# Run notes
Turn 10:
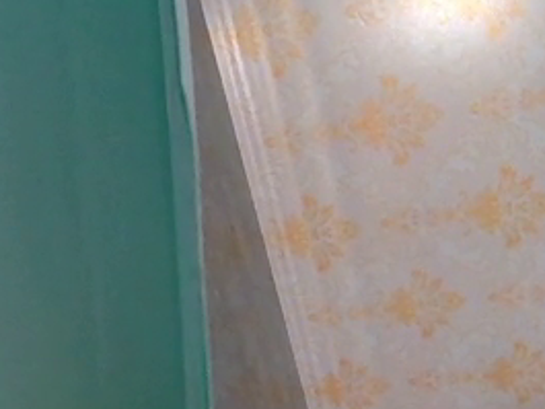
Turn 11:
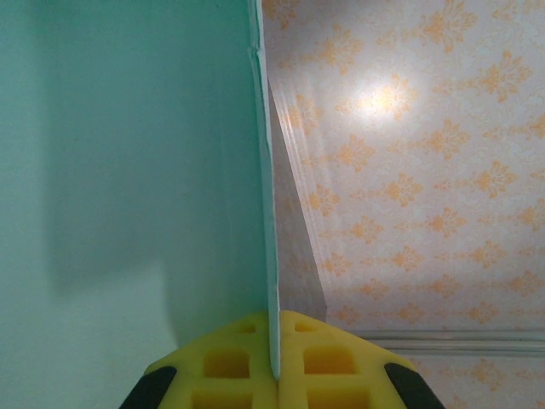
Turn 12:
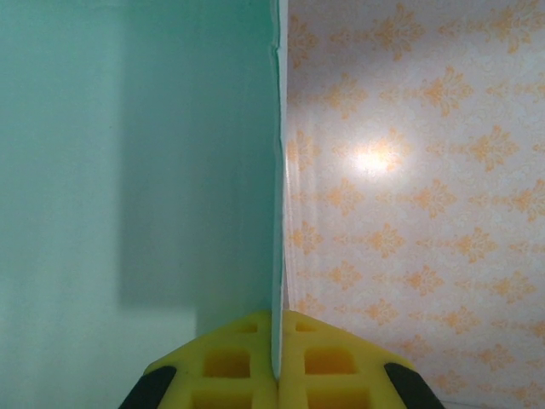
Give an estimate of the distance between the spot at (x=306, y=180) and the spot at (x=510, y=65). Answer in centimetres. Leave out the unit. 28.3
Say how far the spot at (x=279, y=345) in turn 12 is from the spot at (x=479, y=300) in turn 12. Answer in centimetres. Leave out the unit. 55.7
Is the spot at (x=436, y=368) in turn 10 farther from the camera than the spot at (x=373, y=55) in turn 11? yes
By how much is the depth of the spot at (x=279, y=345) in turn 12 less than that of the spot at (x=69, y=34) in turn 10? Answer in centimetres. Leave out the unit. 4.9
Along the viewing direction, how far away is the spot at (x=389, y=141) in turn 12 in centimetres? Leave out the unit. 44.5
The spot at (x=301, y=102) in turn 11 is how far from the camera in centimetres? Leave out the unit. 45.6
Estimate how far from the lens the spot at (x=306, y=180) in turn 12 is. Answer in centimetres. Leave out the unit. 49.6
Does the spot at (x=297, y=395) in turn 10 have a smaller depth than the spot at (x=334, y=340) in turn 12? no
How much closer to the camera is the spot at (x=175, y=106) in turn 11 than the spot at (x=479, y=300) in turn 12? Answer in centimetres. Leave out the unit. 38.9
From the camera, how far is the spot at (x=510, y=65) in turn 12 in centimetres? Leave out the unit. 38.0
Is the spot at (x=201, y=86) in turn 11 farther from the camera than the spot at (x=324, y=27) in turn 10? no
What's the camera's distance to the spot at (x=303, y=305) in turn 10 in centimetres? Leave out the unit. 57.7
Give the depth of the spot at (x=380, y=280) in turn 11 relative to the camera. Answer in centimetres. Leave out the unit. 61.4
